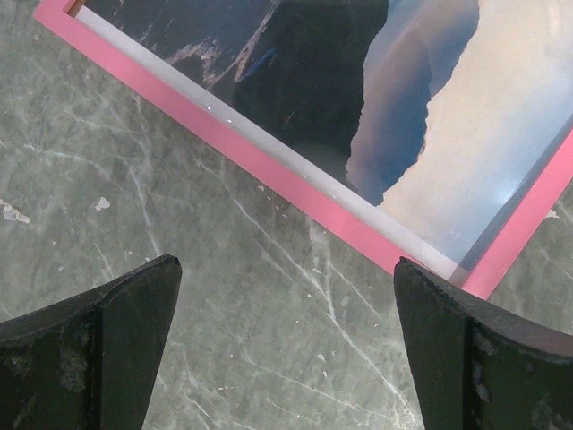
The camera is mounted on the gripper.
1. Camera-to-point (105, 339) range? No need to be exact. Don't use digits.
nine centimetres
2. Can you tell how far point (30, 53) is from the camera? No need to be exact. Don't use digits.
thirty-six centimetres
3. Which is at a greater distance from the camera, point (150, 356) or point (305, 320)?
point (305, 320)
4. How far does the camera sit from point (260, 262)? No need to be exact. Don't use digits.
thirty-two centimetres
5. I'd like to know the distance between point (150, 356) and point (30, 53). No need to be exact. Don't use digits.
thirty-five centimetres
